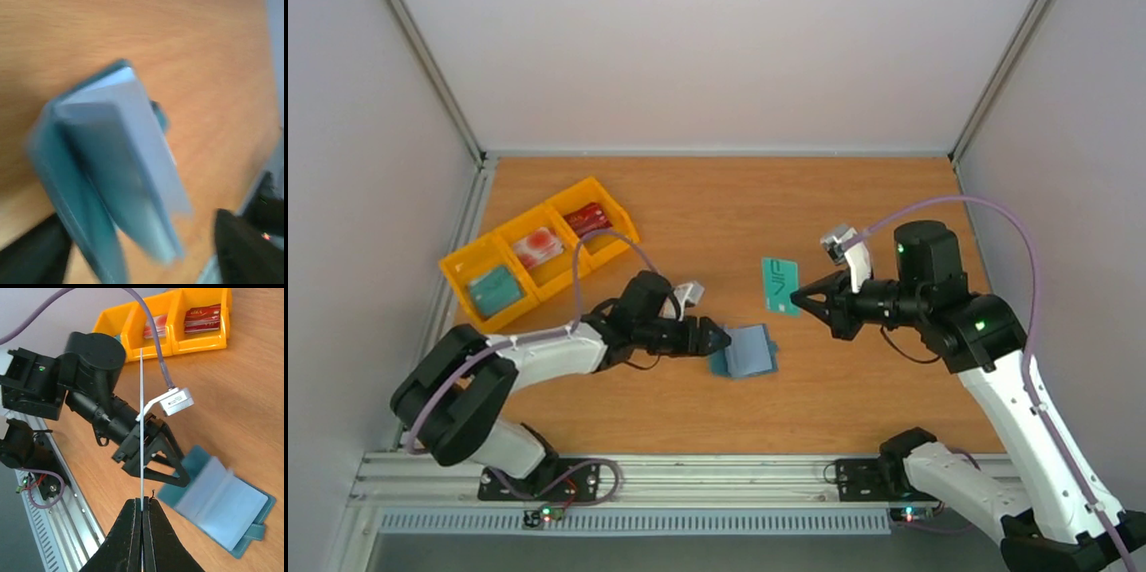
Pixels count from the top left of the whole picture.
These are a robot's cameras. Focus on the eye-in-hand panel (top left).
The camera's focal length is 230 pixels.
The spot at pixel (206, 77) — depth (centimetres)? Looks like 29.5 centimetres.
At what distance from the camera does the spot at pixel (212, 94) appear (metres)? It's 0.305 metres away.
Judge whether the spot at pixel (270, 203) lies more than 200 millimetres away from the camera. yes
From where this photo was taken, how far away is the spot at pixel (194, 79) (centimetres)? About 27.2 centimetres from the camera.
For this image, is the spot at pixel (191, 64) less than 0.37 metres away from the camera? yes
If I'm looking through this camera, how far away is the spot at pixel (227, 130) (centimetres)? Looks like 34.1 centimetres.
